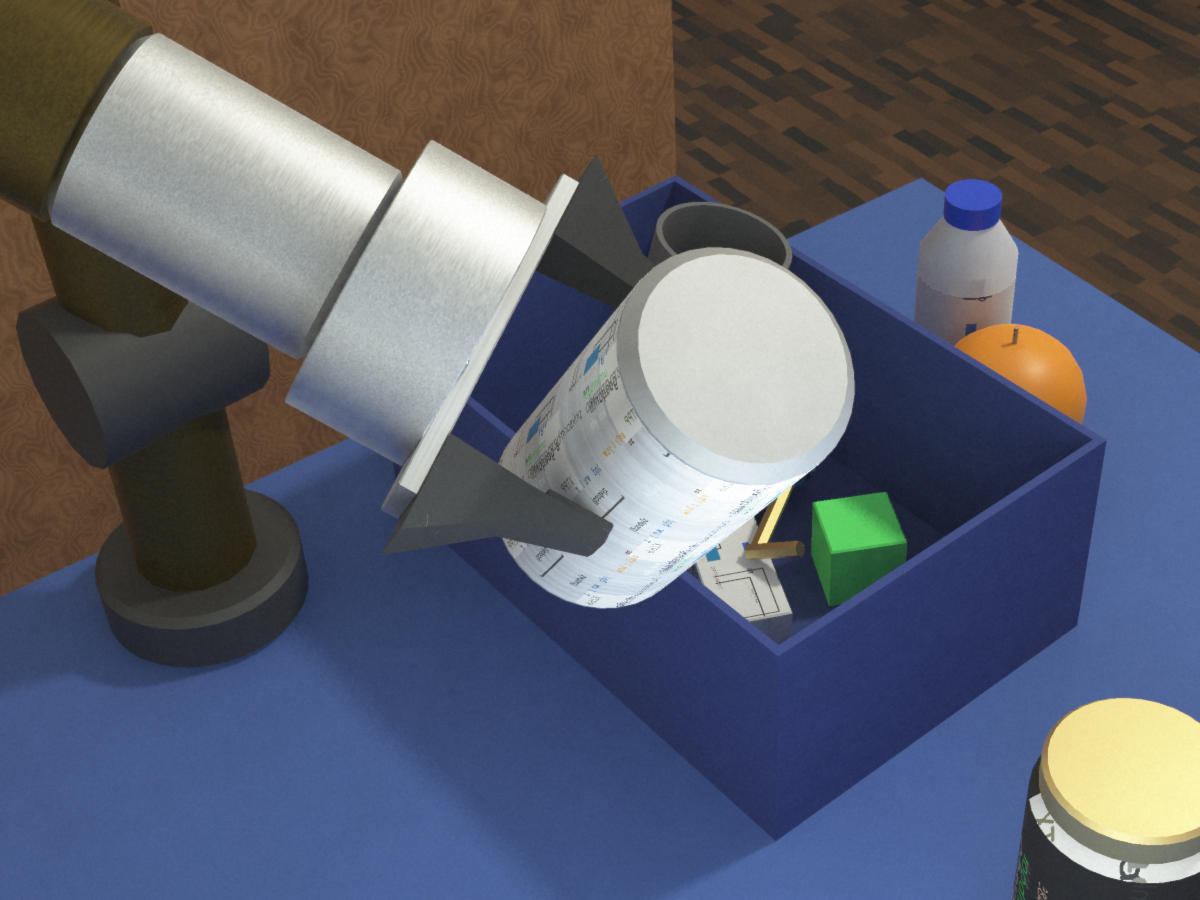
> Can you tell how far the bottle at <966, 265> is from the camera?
1.017 m
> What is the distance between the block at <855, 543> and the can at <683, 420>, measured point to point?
0.470 m
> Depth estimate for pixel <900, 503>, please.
1.003 m
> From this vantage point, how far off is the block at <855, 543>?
0.930 m
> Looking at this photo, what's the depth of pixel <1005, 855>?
0.835 m
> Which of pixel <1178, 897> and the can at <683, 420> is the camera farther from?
Pixel <1178, 897>
